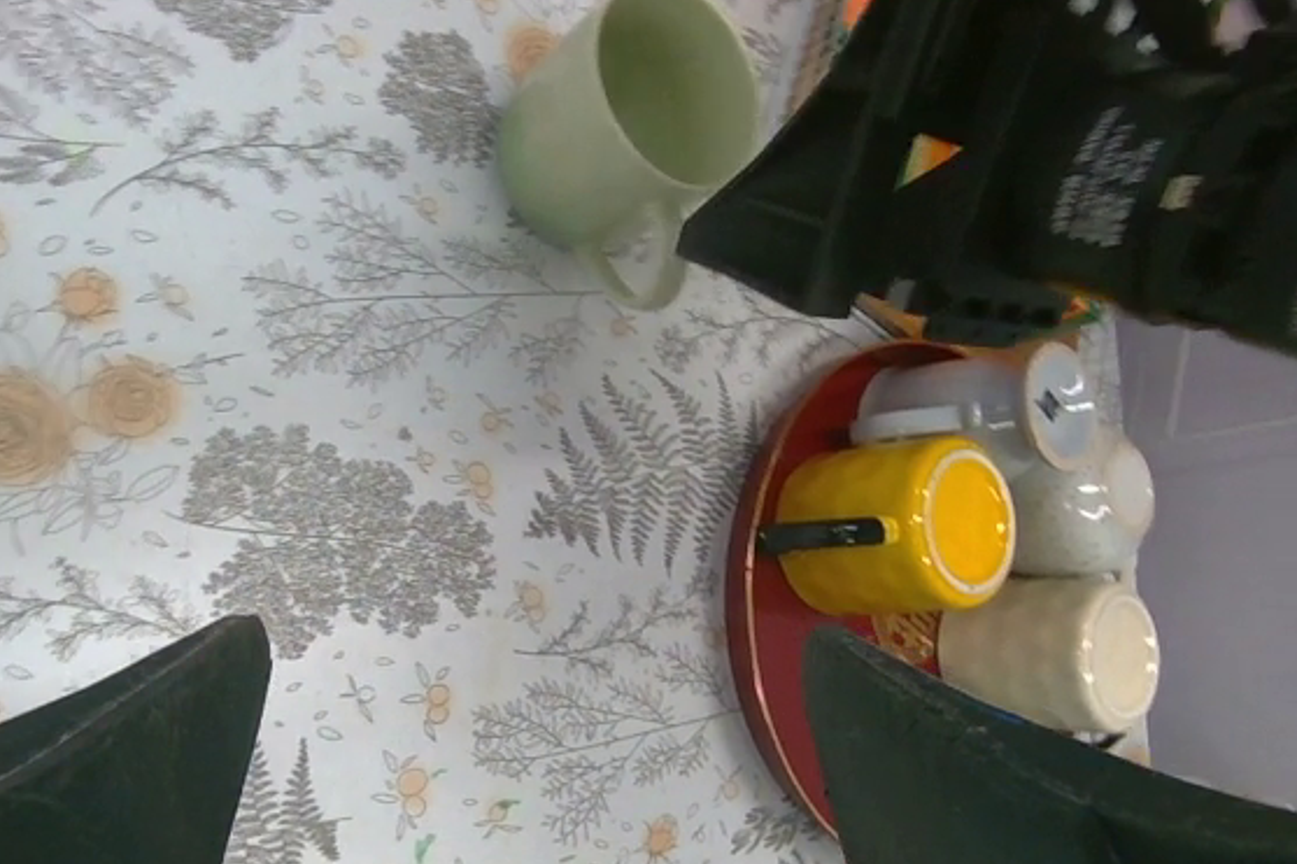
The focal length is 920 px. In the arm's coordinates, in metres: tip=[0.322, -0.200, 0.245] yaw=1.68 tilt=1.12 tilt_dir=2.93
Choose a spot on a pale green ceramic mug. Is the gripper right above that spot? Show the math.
Pale green ceramic mug: at (608, 115)
Spot straight below the gripper: (205, 653)
Gap right in the image: about 0.109 m
Gap up in the image: about 0.198 m
Image right, in the arm's axes = (cos(yaw), sin(yaw)) = (cos(1.68), sin(1.68)) = (-0.109, 0.994)
Image up, in the arm's axes = (-sin(yaw), cos(yaw)) = (-0.994, -0.109)
Move = gap right * image right + gap up * image up = 0.109 * (-0.109, 0.994) + 0.198 * (-0.994, -0.109) = (-0.209, 0.087) m
New position = tip + move = (0.322, -0.200) + (-0.209, 0.087) = (0.113, -0.113) m
Length of the move = sqrt((-0.209)^2 + 0.087^2) = 0.226 m
Lined up (within 0.02 m)? 0.226 >= 0.02, so no
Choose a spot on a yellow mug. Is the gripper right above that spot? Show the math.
Yellow mug: at (888, 525)
Spot straight below the gripper: (205, 653)
Gap right in the image: about 0.276 m
Gap up in the image: about 0.060 m
Image right, in the arm's axes = (cos(yaw), sin(yaw)) = (cos(1.68), sin(1.68)) = (-0.109, 0.994)
Image up, in the arm's axes = (-sin(yaw), cos(yaw)) = (-0.994, -0.109)
Move = gap right * image right + gap up * image up = 0.276 * (-0.109, 0.994) + 0.060 * (-0.994, -0.109) = (-0.090, 0.268) m
New position = tip + move = (0.322, -0.200) + (-0.090, 0.268) = (0.232, 0.068) m
Length of the move = sqrt((-0.090)^2 + 0.268^2) = 0.283 m
Lined up (within 0.02 m)? 0.283 >= 0.02, so no
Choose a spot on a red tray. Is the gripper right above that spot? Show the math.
Red tray: at (769, 622)
Spot straight below the gripper: (205, 653)
Gap right in the image: about 0.279 m
Gap up in the image: about 0.019 m
Image right, in the arm's axes = (cos(yaw), sin(yaw)) = (cos(1.68), sin(1.68)) = (-0.109, 0.994)
Image up, in the arm's axes = (-sin(yaw), cos(yaw)) = (-0.994, -0.109)
Move = gap right * image right + gap up * image up = 0.279 * (-0.109, 0.994) + 0.019 * (-0.994, -0.109) = (-0.049, 0.275) m
New position = tip + move = (0.322, -0.200) + (-0.049, 0.275) = (0.273, 0.075) m
Length of the move = sqrt((-0.049)^2 + 0.275^2) = 0.279 m
Lined up (within 0.02 m)? 0.279 >= 0.02, so no
